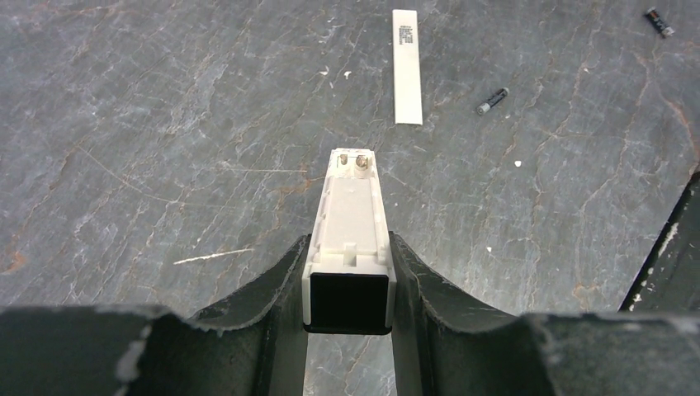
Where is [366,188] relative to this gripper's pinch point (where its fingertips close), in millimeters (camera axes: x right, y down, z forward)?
(8, -24, 18)

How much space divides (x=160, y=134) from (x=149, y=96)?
4.6cm

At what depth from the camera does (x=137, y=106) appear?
35.9cm

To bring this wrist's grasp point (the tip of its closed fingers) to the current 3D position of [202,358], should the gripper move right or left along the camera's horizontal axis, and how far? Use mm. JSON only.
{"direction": "left", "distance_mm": 18}

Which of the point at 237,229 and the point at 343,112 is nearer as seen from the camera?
the point at 237,229

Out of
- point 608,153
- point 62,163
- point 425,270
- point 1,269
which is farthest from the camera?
point 608,153

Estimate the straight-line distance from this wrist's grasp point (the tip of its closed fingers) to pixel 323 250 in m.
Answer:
0.033

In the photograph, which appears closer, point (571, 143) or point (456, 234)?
point (456, 234)

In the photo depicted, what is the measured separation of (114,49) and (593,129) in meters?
0.527

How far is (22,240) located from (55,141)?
98mm

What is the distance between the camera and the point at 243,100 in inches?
14.52

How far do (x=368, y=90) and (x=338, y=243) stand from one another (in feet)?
0.960

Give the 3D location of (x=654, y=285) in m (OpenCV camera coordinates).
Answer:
(0.281, 0.082, 0.331)

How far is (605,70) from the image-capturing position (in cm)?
41.1

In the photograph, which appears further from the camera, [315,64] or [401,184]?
[315,64]

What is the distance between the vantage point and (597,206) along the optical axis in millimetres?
355

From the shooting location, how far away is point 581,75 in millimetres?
407

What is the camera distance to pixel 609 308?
12.73 inches

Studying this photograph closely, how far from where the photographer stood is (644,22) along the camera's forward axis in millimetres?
439

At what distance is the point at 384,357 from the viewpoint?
0.299 metres

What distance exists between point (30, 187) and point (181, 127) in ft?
0.472

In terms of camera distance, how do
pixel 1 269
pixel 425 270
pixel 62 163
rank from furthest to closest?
pixel 62 163 → pixel 1 269 → pixel 425 270

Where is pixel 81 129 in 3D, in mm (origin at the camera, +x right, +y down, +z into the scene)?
(-271, -68, 348)

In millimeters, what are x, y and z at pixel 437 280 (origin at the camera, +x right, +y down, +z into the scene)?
(22, 22, 96)

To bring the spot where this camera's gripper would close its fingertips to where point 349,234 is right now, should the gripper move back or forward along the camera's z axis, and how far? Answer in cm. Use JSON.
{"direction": "back", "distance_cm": 2.2}

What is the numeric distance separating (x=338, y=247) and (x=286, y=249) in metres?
0.213

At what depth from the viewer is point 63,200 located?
32.4 centimetres
